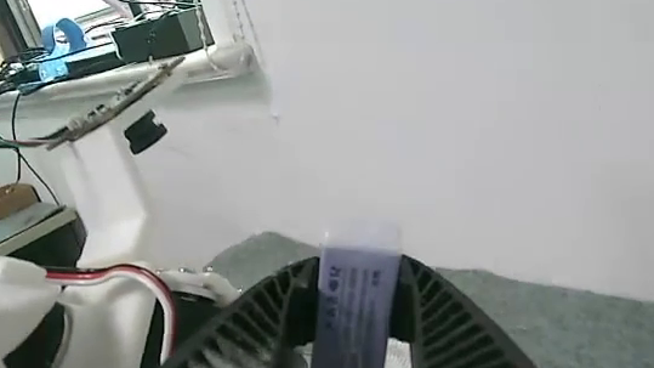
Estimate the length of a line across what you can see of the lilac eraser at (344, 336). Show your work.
Real size ≈ 1.6 cm
Endpoints: (315, 334), (388, 340)
Size in pixels = √((388 − 315)² + (340 − 334)²) = 73 px
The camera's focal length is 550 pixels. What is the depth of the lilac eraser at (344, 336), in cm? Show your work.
Depth = focal length × real size ÷ size in pixels = 550 × 1.6 ÷ 73 = 12.1 cm
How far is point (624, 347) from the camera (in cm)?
44.7
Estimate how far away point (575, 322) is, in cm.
48.8
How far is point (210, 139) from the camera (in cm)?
81.3
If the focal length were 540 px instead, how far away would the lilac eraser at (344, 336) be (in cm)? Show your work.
Depth = focal length × real size ÷ size in pixels = 540 × 1.6 ÷ 73 = 11.8 cm
